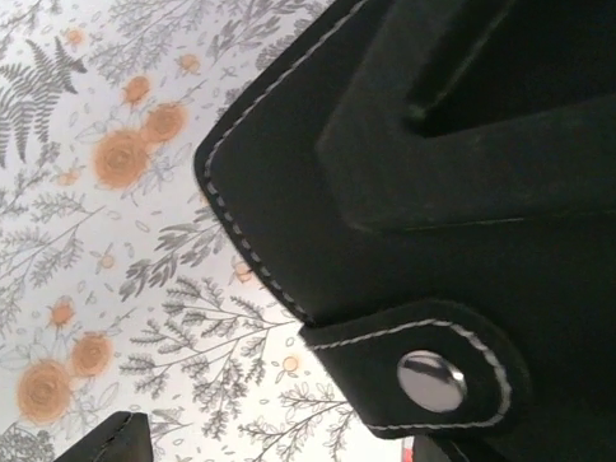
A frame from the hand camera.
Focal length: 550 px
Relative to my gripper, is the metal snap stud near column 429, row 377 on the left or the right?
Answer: right
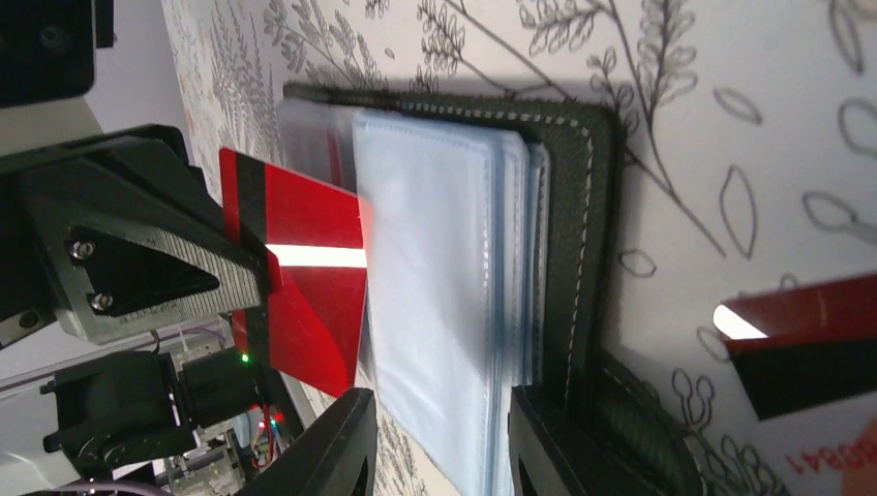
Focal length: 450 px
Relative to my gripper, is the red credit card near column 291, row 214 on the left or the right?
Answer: left
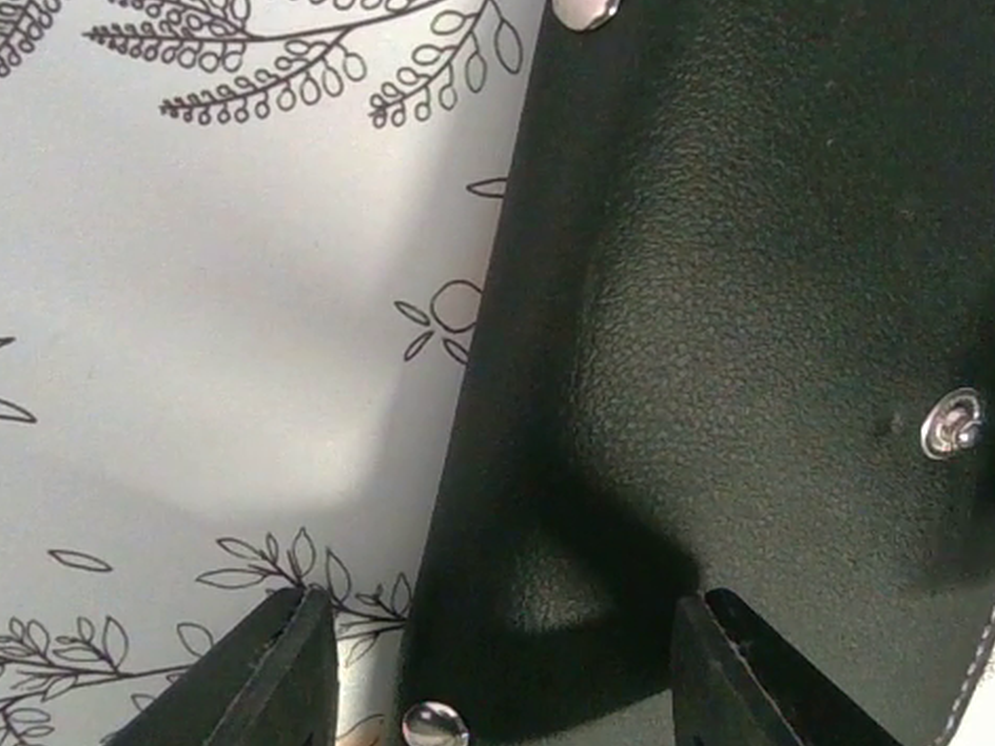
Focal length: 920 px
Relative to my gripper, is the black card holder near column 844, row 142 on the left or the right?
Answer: right
